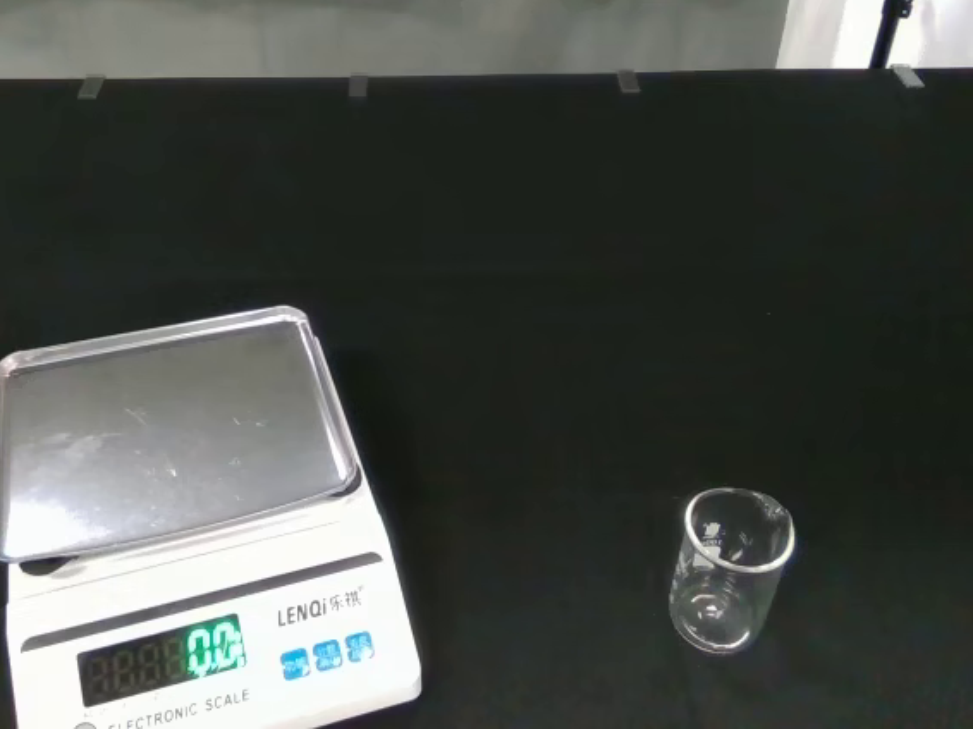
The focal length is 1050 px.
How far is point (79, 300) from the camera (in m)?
0.778
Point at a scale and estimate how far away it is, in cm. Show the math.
Pixel: (188, 530)
Edge pixels: (7, 566), (373, 503)
Size in pixels = √((373 - 7)² + (566 - 503)²) = 371 px
True size ≈ 18.5 cm
Distance from the camera = focal length × true size / size in pixels = 1050 × 18.5 / 371 = 52.4 cm
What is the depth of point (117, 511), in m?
0.541
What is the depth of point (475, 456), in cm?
66.5
